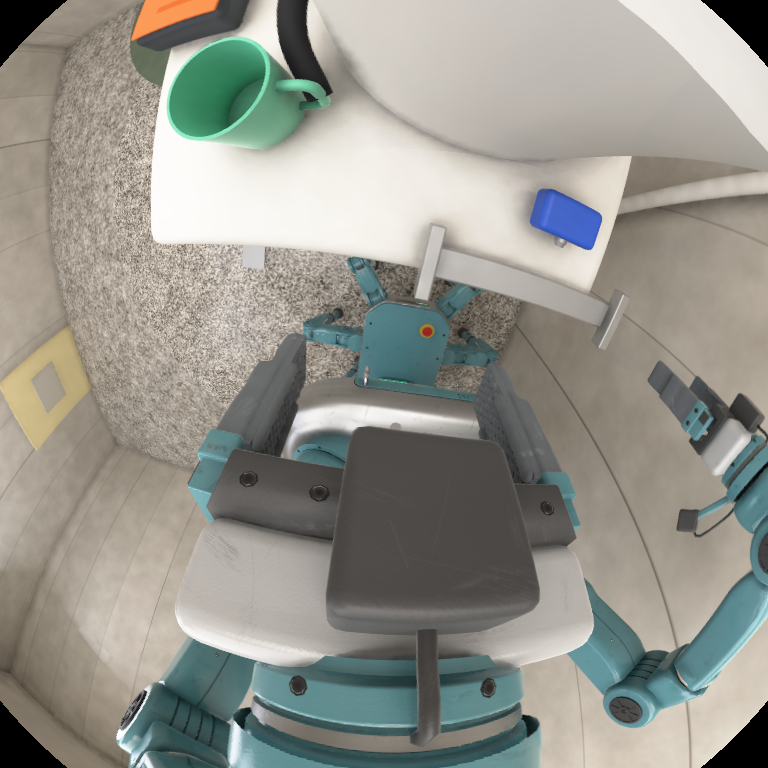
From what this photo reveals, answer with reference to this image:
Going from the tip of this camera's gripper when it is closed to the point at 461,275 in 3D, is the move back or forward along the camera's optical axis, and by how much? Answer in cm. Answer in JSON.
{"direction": "forward", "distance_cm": 17.3}

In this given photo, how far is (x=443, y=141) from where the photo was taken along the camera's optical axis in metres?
0.250

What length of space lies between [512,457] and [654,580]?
624 millimetres

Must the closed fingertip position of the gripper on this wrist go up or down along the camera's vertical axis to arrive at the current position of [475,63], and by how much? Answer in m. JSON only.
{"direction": "up", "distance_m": 0.142}

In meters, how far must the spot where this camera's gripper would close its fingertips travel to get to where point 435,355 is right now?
0.865

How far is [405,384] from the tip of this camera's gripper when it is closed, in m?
0.342

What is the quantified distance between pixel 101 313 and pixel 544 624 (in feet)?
6.892

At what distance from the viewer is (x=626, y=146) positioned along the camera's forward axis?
9.4 centimetres

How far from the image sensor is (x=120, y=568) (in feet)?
3.768

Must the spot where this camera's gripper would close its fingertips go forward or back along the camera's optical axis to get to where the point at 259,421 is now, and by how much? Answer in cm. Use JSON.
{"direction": "back", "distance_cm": 6.4}

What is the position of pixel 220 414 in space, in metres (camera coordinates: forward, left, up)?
(1.577, 0.959, -0.179)

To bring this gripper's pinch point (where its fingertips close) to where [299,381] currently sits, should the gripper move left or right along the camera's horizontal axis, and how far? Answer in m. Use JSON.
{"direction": "left", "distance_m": 0.048}

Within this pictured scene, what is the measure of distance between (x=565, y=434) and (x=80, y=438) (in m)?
2.931

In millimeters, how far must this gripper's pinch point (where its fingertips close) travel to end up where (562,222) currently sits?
263

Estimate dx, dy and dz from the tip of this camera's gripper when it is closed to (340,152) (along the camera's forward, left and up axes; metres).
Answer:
(0.104, 0.054, 0.250)

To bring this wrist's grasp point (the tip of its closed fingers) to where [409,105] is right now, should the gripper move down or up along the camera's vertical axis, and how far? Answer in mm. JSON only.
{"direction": "up", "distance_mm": 233}

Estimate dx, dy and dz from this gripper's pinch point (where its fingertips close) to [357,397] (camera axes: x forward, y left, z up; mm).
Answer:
(299, 47, -28)

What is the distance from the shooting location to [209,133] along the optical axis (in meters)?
0.189

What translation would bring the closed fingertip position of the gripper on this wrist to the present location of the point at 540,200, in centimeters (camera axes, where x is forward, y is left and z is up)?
(9.2, -16.2, 19.0)

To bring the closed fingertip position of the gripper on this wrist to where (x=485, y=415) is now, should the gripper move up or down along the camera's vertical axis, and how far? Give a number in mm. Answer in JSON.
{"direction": "down", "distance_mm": 23}
